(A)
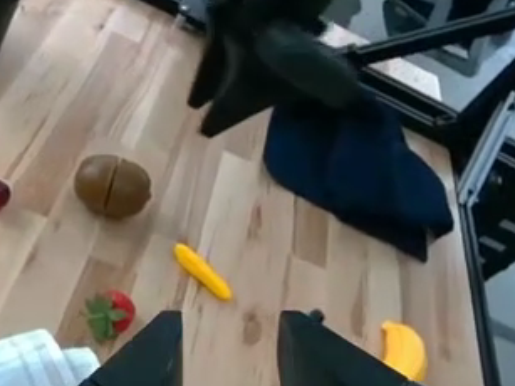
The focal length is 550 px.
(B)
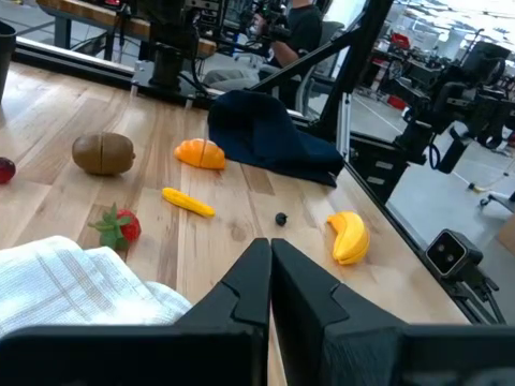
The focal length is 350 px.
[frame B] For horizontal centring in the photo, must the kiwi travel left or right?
right
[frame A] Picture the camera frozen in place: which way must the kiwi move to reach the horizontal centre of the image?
right
